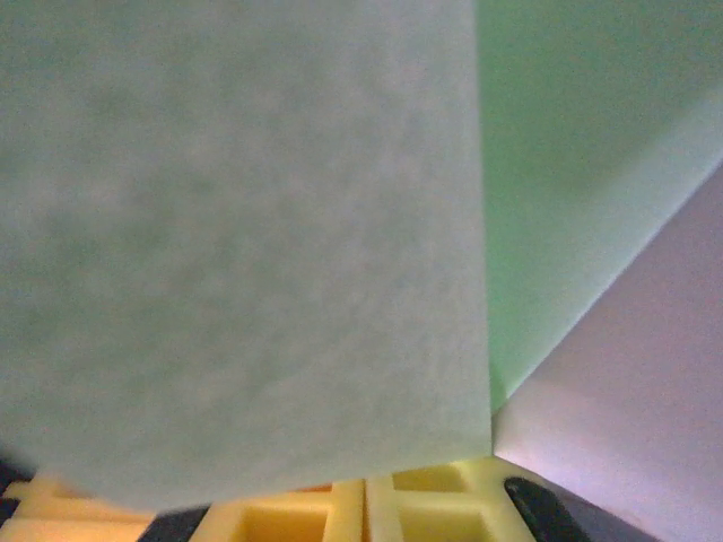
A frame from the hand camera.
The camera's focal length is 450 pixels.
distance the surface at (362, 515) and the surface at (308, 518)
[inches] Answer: Somewhere around 0.3in.
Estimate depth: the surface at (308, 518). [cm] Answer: About 5.9cm.
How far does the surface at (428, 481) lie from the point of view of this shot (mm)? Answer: 72mm.
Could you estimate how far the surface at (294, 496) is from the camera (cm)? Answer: Approximately 6.0cm.
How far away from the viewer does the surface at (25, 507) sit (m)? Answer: Around 0.087m.
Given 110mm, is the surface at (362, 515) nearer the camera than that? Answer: yes
